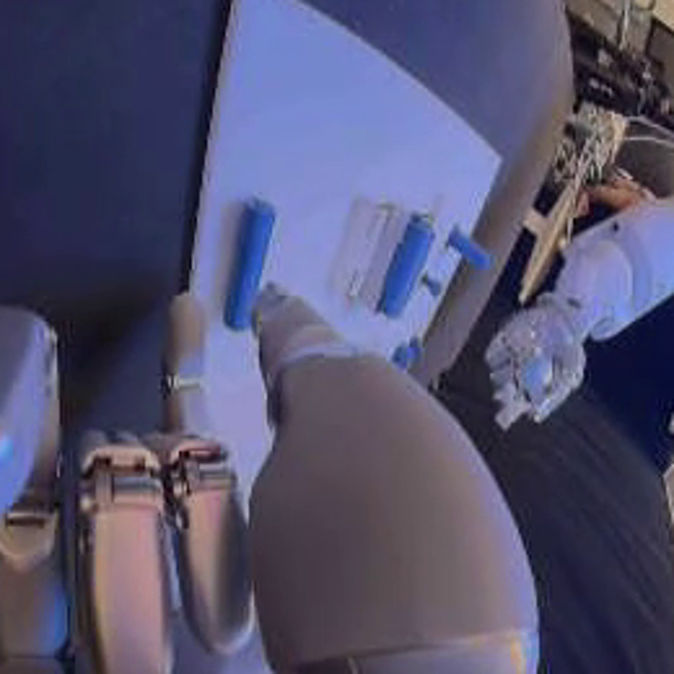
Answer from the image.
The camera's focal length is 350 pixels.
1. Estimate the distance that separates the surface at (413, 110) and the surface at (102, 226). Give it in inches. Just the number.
7.7
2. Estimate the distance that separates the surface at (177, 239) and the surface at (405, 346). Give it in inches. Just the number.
12.6
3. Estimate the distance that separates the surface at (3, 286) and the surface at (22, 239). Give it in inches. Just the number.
0.6
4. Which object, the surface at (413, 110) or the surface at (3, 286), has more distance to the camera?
surface at (413, 110)
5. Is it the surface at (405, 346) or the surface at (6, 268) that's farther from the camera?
surface at (405, 346)
